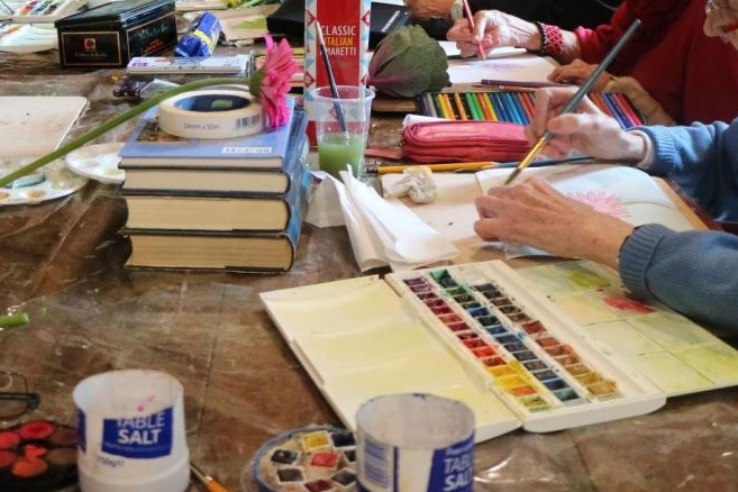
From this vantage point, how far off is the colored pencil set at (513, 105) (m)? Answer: Approximately 2.024 m.
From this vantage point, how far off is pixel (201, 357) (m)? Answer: Approximately 1.300 m.
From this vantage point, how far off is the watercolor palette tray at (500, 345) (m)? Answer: Approximately 1.278 m.
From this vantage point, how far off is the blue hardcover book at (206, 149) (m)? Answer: Approximately 1.467 m.
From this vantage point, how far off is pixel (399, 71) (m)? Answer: Approximately 2.063 m.
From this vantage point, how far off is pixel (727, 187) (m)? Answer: Approximately 1.775 m.
